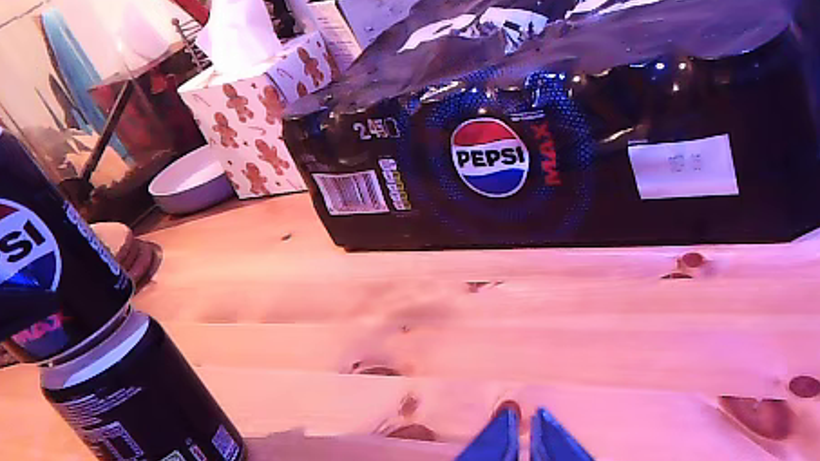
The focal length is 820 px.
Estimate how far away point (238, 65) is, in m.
0.77
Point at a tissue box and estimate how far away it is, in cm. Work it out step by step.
Pixel: (238, 109)
Endpoints: (253, 69), (299, 190)
Span in the image = √((299 - 253)² + (190 - 69)²) = 129 px
Actual span ≈ 12.5 cm
Depth = focal length · actual span / span in the image = 820 · 12.5 / 129 = 79.5 cm
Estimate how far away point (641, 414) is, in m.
0.41
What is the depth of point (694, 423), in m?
0.39
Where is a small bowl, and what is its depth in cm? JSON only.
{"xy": [194, 185], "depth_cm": 88.0}
